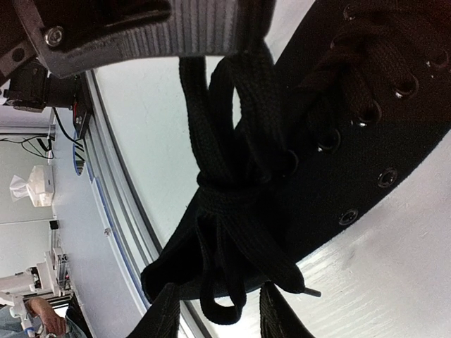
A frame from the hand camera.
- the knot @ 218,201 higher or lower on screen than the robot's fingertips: higher
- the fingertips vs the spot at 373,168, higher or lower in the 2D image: lower
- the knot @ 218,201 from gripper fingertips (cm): 5
